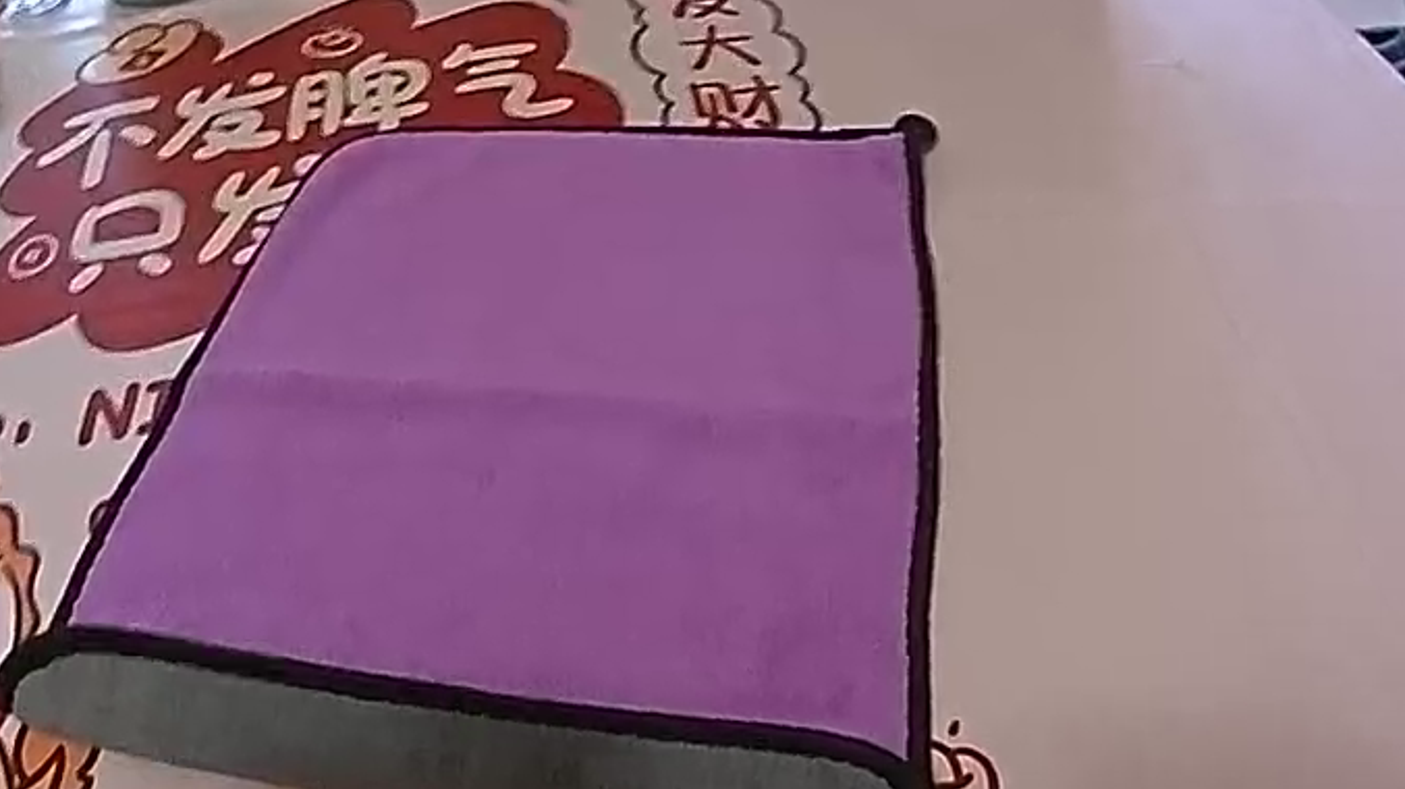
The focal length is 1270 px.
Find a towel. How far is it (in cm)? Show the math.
Location: (540, 486)
Edges: (123, 481), (934, 481)
Size in the image = 934 - 123 = 811 px
Physical size: about 30.0 cm
Depth = focal length * physical size / size in the image = 1270 * 30.0 / 811 = 47.0 cm
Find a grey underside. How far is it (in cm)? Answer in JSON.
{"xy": [216, 721], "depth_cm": 37.2}
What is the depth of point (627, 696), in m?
0.388
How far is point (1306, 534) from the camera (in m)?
0.423
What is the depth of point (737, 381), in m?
0.474
